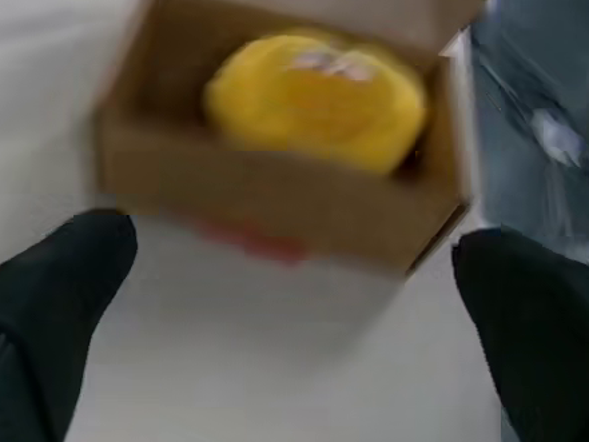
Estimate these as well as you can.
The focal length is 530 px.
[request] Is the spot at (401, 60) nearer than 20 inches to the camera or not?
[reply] Yes
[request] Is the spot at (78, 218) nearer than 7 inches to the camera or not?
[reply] Yes
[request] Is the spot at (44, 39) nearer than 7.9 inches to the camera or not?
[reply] No
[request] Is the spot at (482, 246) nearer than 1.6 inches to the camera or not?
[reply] No
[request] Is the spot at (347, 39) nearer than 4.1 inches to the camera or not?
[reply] No
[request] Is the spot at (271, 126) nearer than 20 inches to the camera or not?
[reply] Yes
